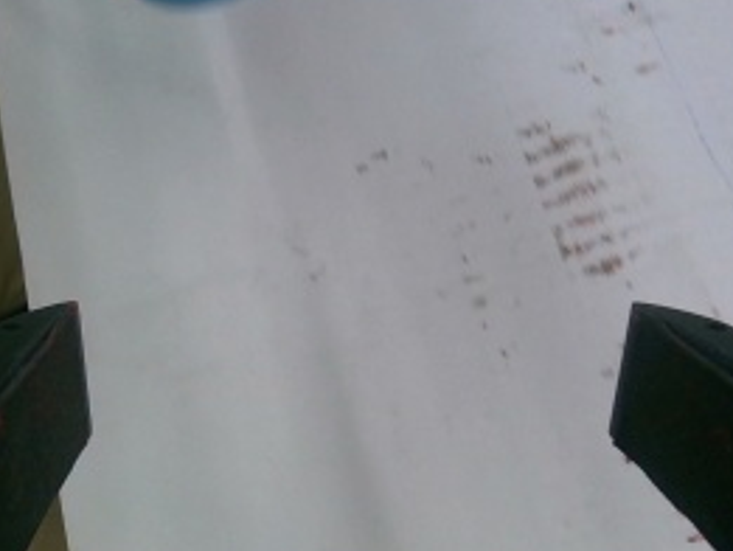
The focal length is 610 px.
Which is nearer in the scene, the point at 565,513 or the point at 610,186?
the point at 565,513

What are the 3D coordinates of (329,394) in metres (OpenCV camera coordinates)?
(-0.015, 0.048, 0.245)

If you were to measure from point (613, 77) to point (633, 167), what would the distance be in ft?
0.14

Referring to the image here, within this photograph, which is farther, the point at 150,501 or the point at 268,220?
the point at 268,220

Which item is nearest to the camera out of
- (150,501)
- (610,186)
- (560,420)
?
(150,501)

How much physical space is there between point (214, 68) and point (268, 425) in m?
0.16

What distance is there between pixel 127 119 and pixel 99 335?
0.323ft

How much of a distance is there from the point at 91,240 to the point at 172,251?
3.6 cm

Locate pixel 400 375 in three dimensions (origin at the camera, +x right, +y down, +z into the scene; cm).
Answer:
(1.3, 4.0, 24.9)

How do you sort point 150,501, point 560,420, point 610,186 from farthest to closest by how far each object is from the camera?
point 610,186, point 560,420, point 150,501

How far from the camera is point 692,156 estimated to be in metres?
0.28

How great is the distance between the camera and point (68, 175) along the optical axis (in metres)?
0.26

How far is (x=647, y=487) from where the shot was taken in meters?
0.25

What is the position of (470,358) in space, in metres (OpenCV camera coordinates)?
(0.041, 0.034, 0.253)

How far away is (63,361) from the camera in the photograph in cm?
8.2

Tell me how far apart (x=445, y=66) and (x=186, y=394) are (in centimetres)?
18.4

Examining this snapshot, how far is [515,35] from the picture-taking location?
0.951 ft

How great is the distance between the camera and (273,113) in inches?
10.71

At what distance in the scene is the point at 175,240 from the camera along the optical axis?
25.5 centimetres

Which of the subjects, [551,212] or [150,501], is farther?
[551,212]

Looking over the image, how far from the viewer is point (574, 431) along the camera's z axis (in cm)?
24.9

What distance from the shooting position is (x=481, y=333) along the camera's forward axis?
25.5 cm
